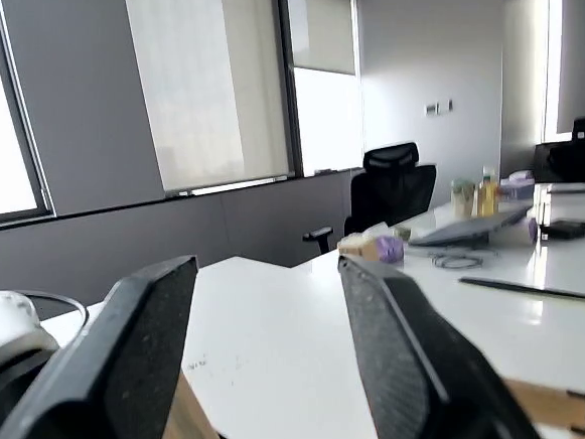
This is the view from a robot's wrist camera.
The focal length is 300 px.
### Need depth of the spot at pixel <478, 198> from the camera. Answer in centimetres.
Approx. 105.8 centimeters

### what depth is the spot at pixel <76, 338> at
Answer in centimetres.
Approx. 6.0 centimeters

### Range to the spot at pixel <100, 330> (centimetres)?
Approx. 6.0 centimeters

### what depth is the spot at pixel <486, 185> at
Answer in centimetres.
Approx. 105.1 centimeters

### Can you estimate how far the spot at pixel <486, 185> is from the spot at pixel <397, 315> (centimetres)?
Approx. 117.2 centimeters

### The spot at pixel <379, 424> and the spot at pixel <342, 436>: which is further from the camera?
The spot at pixel <342, 436>

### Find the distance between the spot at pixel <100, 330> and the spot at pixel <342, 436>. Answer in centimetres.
Approx. 32.0 centimeters

